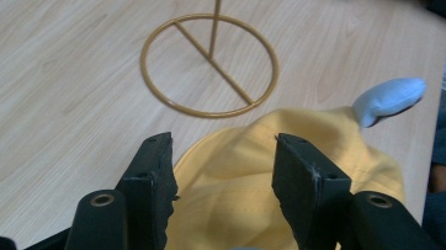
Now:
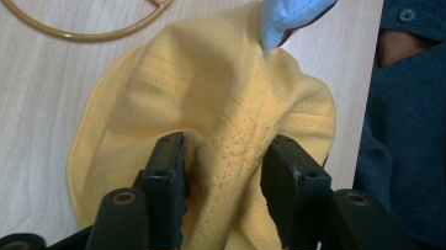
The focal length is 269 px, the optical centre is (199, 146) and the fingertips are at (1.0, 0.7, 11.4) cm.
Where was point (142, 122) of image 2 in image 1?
[242, 168]
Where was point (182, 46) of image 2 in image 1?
[288, 122]
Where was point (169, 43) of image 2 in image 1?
[276, 119]
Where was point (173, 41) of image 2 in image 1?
[280, 118]
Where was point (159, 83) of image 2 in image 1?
[264, 143]
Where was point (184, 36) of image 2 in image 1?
[291, 115]
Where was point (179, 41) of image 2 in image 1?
[285, 118]
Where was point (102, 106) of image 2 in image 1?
[196, 160]
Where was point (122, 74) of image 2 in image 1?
[218, 141]
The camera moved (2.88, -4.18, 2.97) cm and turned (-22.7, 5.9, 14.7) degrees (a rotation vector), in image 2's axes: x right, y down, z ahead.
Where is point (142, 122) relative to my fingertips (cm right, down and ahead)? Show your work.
In image 1: (242, 168)
Lens distortion: small
Without the rotation = (242, 168) rotated by (22.7, -5.9, -14.7) degrees = (206, 51)
Shift in y = 51 - 122 = -71 px
Pixels from centre = 51 - 146 = -95 px
Depth = (focal length · move down - pixels from centre · move ahead) / shift = (269 · (-4.18) - (-95) · 2.97) / (-71) = (-1124.42 - (-282.15)) / (-71) = -842.27 / (-71) = 11.9 cm
Right of the camera = (x - centre x) · depth / focal length = (142 - 199) · 11.9 / 269 = -2.5 cm
Down from the camera = (y - centre y) · depth / focal length = (122 - 146) · 11.9 / 269 = -1.1 cm
From the fingertips = (right, down, depth) - fingertips = (-2.5, -1.1, 11.9) - (1.0, 0.7, 11.4) = (-3.5, -1.8, 0.5) cm
Between the fingers? maybe
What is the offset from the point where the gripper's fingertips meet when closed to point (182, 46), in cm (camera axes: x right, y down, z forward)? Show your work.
In image 1: (288, 122)
Lens distortion: small
Without the rotation = (288, 122) rotated by (22.7, -5.9, -14.7) degrees = (244, -14)
Shift in x = 244 - 182 = 62 px
Pixels from centre = 244 - 199 = 45 px
Depth = (focal length · move right - pixels from centre · move ahead) / shift = (269 · 2.88 - 45 · 2.97) / 62 = (774.72 - 133.65) / 62 = 641.07 / 62 = 10.3 cm
Right of the camera = (x - centre x) · depth / focal length = (182 - 199) · 10.3 / 269 = -0.7 cm
Down from the camera = (y - centre y) · depth / focal length = (46 - 146) · 10.3 / 269 = -3.8 cm
From the fingertips = (right, down, depth) - fingertips = (-0.7, -3.8, 10.3) - (1.0, 0.7, 11.4) = (-1.7, -4.5, -1.1) cm
Between the fingers? no
